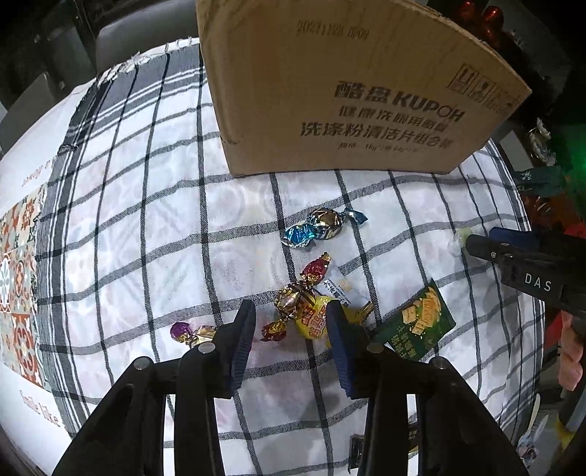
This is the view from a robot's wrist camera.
Prompt: How far from the camera would you say the yellow packet located at (311, 324) is?
(A) 11.8 inches (B) 5.6 inches
Response: B

Prompt: farther from camera: the checked cloth located at (146, 219) than the gold sweet located at (291, 298)?
(A) Yes (B) No
Response: A

Prompt: Compute the norm of the vector from the purple sweet located at (183, 331) to the red sweet located at (273, 329).
(A) 9.0 inches (B) 2.5 inches (C) 3.8 inches (D) 5.9 inches
Response: B

Prompt: What depth does the camera see the red sweet located at (273, 329) at?
(A) 8.4 inches (B) 18.0 inches (C) 5.7 inches (D) 12.3 inches
Response: C

Prompt: depth from camera for the surface at (307, 145)
(A) 2.7 inches (B) 5.8 inches (C) 12.2 inches (D) 25.6 inches
Response: B

